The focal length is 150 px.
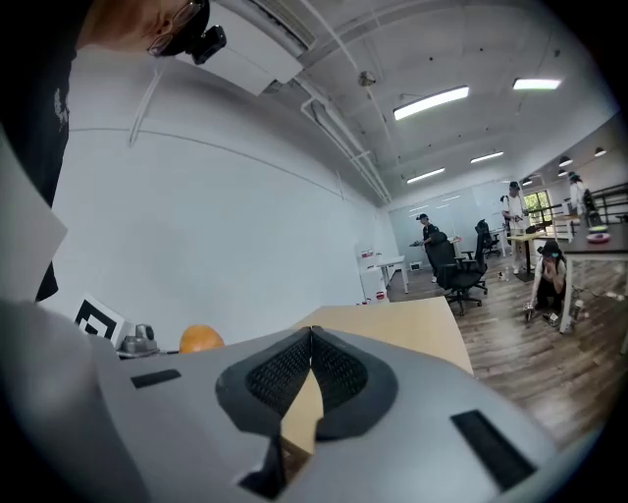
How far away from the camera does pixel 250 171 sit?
3.210 ft

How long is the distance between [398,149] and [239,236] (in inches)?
181.33

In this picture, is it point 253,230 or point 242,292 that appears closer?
point 242,292

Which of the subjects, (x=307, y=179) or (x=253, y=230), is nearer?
(x=253, y=230)

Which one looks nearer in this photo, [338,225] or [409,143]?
[338,225]

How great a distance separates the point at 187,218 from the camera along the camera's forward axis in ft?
1.995

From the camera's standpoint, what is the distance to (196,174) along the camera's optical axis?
2.168 feet

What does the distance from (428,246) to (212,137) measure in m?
2.756

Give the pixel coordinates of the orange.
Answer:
(201, 339)

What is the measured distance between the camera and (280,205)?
3.822 feet

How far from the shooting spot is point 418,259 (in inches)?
168.82

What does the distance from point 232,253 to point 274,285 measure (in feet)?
1.137

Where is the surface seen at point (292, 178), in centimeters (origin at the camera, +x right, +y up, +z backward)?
(-20.7, 74.5, -137.7)

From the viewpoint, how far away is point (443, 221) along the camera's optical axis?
12.231ft

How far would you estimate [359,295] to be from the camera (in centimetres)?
205.3

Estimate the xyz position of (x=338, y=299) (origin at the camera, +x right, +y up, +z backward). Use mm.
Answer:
(266, -505, -1567)

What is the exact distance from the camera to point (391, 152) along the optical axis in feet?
11.074

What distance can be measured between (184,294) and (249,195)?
732 millimetres
